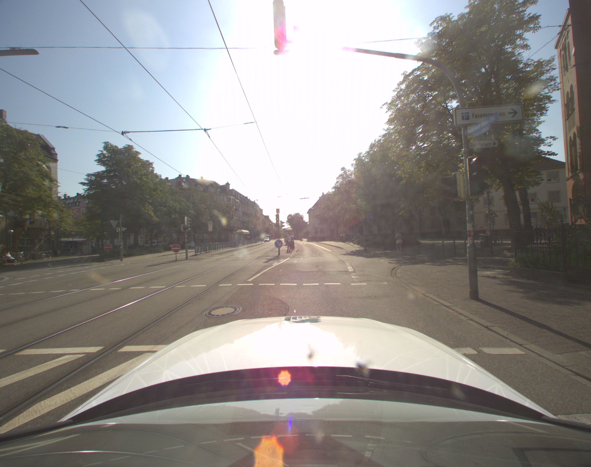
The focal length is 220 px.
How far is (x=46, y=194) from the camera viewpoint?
74.9ft

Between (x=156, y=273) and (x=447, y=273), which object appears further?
(x=156, y=273)

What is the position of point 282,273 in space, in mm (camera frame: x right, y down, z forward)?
(-717, 1664, 9079)

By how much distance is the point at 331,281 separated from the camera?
23.7 ft

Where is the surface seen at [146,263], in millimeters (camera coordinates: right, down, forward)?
(-11477, 2308, 16631)

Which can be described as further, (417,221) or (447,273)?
(417,221)

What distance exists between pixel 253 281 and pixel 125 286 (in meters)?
4.42

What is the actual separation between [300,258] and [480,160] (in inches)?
453

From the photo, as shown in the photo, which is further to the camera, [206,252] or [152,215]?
[152,215]

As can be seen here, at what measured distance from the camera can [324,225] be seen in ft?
237

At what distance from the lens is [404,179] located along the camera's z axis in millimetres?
15425

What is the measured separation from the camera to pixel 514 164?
13.1 m

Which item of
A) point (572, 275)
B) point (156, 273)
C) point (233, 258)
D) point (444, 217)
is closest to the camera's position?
point (572, 275)

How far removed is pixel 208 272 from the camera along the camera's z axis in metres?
10.0

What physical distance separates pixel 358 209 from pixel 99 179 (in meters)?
29.2

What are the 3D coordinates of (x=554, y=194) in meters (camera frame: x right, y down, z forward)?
(39.53, -5.74, 34.28)

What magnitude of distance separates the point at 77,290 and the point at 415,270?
12.3 metres

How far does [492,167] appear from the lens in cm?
1306

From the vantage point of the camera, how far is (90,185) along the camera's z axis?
2297 cm

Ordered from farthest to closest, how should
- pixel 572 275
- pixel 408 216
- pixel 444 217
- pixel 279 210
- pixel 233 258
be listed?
pixel 408 216, pixel 444 217, pixel 279 210, pixel 233 258, pixel 572 275

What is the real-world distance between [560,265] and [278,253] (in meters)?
13.9

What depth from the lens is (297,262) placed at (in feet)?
42.7

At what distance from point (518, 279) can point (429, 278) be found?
6.92 feet
